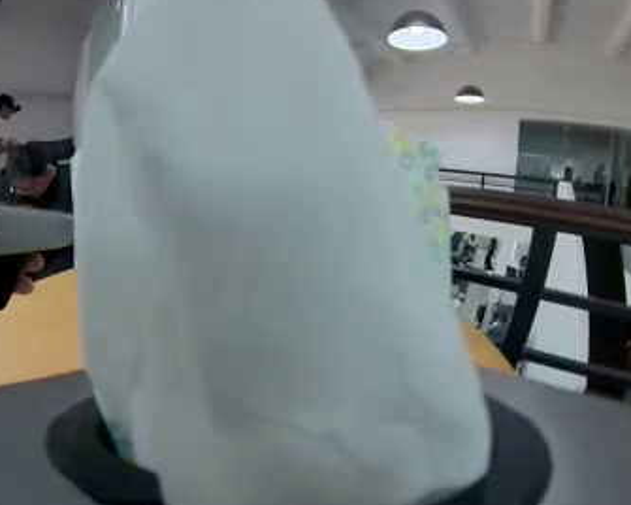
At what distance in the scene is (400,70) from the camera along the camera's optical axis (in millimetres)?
4648

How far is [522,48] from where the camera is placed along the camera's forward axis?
3.391 m

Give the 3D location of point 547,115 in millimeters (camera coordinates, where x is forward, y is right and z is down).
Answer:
(3641, 3860, -2095)

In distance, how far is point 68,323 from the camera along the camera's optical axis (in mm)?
397

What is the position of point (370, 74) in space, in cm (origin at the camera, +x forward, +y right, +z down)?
(498.6, 115.6, -353.0)

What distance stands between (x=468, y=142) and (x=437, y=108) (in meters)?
0.827

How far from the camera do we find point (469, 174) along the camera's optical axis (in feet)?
15.593

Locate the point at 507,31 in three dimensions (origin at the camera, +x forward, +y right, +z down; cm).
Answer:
(313.5, 304.8, -325.5)

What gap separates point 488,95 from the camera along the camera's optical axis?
13.257 feet

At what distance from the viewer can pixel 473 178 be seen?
188.36 inches

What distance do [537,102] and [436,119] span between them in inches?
70.83

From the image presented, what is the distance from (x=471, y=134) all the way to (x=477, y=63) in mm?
1262

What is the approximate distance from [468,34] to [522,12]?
3.288ft

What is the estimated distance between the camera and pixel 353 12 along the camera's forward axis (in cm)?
313.4

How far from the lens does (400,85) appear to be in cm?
478.2

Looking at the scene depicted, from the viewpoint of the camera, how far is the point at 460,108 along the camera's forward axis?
4.402 m
